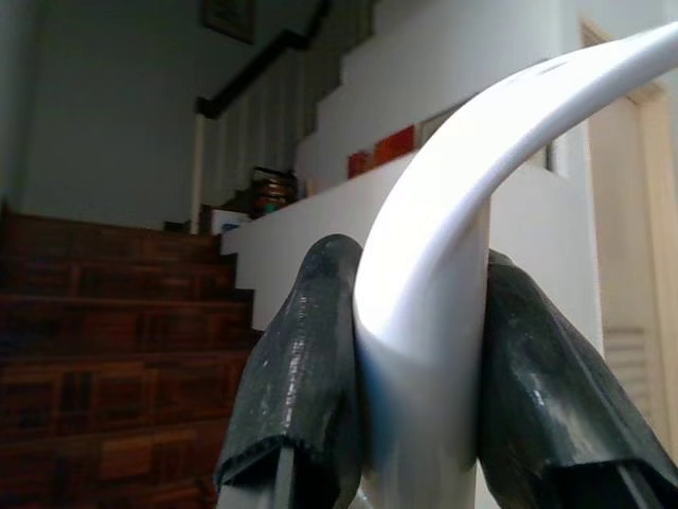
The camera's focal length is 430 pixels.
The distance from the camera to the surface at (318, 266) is 7.5 cm.
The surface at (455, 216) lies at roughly 5.8 cm from the camera.
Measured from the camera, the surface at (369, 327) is 6.3 cm away.
